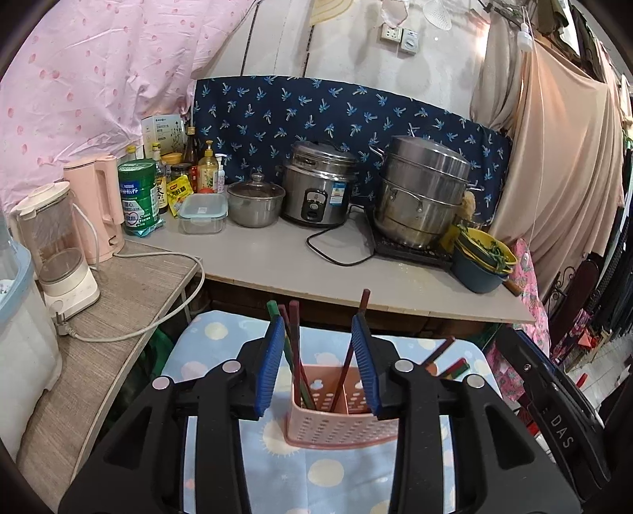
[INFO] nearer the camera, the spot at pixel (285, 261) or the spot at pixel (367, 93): The spot at pixel (285, 261)
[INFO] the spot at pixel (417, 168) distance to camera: 594 mm
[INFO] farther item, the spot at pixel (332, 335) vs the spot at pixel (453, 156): The spot at pixel (453, 156)
